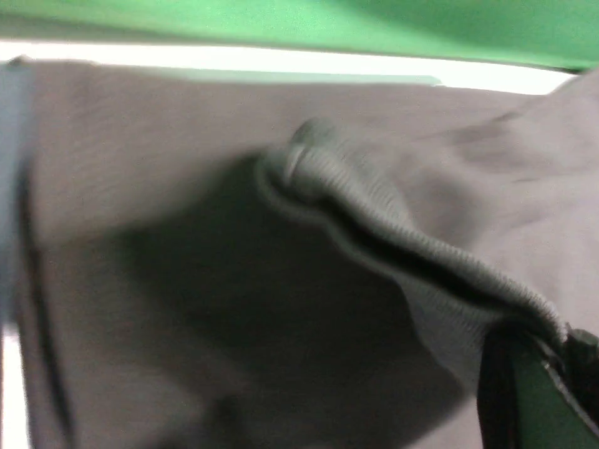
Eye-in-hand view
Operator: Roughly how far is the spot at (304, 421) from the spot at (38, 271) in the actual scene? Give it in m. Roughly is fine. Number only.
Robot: 0.09
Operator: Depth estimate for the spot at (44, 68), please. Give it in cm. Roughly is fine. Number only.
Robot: 16
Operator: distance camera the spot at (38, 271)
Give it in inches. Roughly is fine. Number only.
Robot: 6
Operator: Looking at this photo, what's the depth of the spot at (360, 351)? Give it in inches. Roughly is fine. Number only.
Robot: 8
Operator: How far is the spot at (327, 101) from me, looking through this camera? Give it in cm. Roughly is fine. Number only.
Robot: 23
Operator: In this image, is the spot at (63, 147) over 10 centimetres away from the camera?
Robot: Yes.
